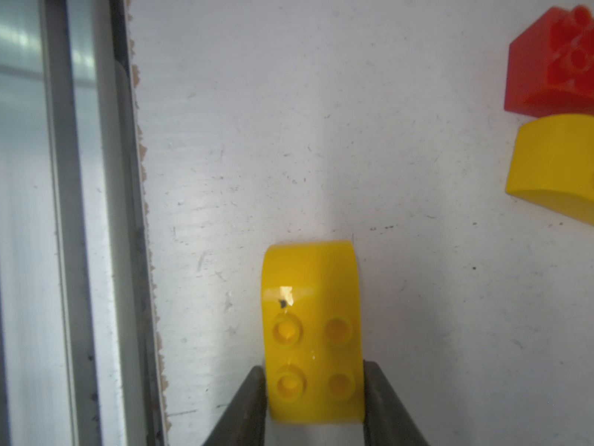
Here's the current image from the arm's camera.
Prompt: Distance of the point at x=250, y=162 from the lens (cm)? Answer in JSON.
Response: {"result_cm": 10.5}

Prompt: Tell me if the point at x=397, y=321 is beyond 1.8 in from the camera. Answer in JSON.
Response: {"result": true}

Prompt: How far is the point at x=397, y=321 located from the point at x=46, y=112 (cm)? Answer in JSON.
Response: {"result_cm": 16.1}

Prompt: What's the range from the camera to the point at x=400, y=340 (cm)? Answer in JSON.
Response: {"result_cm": 10.6}

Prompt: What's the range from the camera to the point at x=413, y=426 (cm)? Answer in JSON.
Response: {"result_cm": 6.0}

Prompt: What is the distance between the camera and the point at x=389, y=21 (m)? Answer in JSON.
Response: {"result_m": 0.117}

